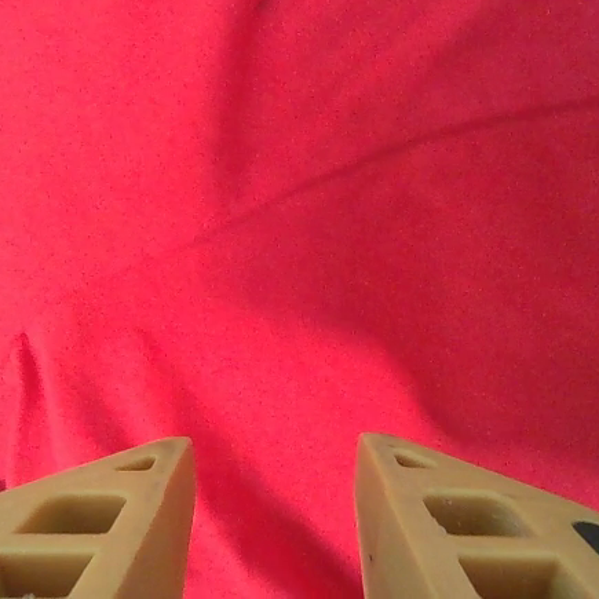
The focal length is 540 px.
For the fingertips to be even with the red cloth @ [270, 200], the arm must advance 5 cm.
